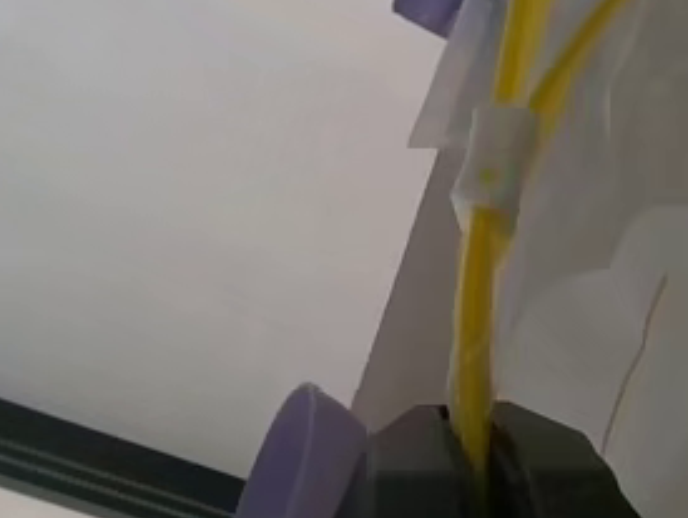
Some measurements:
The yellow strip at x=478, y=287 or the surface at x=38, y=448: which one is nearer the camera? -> The yellow strip at x=478, y=287 sits closer.
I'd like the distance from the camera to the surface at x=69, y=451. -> Approximately 85.2cm.
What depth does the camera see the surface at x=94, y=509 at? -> 85.6cm or so.
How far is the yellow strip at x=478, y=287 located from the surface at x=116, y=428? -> approx 83.9cm
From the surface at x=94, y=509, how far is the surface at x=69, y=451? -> Close to 5.6cm.
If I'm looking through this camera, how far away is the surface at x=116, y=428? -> Around 88.7cm.
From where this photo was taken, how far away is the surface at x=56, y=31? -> Looks like 83.2cm.
